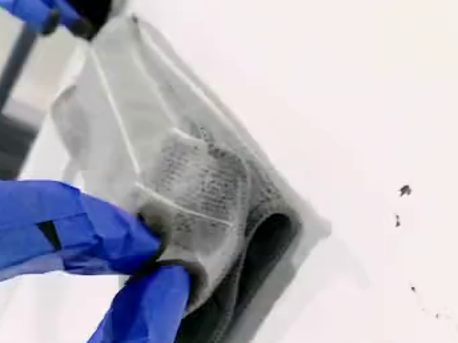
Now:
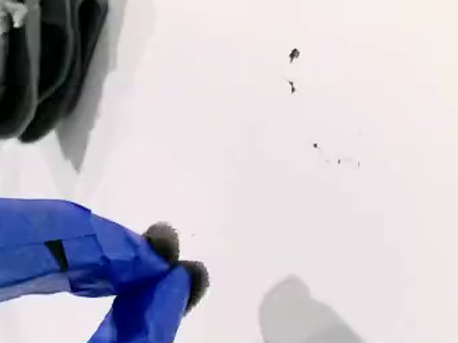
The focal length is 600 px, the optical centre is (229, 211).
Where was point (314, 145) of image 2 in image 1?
[412, 288]
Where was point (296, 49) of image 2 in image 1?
[407, 186]
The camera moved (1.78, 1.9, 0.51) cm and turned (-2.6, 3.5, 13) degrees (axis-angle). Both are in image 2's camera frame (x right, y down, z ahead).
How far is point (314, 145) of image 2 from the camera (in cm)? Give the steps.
Match in image 1: (412, 288)
Lens distortion: small
With the camera's turn undone = (412, 288) rotated by (2.6, -3.5, -13) degrees = (382, 222)
Parallax in y = 222 − 145 = 77 px
Pixels from centre = 222 − 211 = 11 px
Depth = (focal length × move down − pixels from centre × move ahead) ÷ parallax = (600 × 1.9 − 11 × 0.51) ÷ 77 = (1140 − 5.61) ÷ 77 = 1134.39 ÷ 77 = 14.7 cm
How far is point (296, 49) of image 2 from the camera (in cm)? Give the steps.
Match in image 1: (407, 186)
Lens distortion: small
With the camera's turn undone = (407, 186) rotated by (2.6, -3.5, -13) degrees = (356, 125)
Parallax in y = 125 − 49 = 76 px
Pixels from centre = 125 − 211 = -86 px
Depth = (focal length × move down − pixels from centre × move ahead) ÷ parallax = (600 × 1.9 − (-86) × 0.51) ÷ 76 = (1140 − (-43.86)) ÷ 76 = 1183.86 ÷ 76 = 15.6 cm
